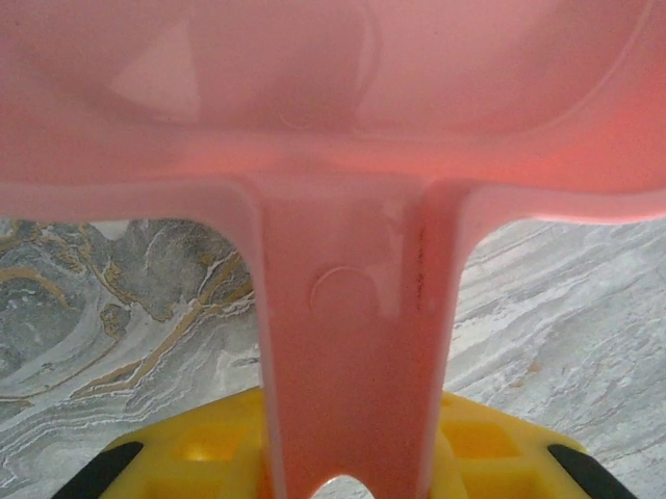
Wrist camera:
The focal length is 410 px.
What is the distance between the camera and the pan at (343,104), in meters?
0.077 meters
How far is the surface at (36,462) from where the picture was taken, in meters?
0.115 meters
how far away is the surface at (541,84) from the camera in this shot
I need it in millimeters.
80 millimeters
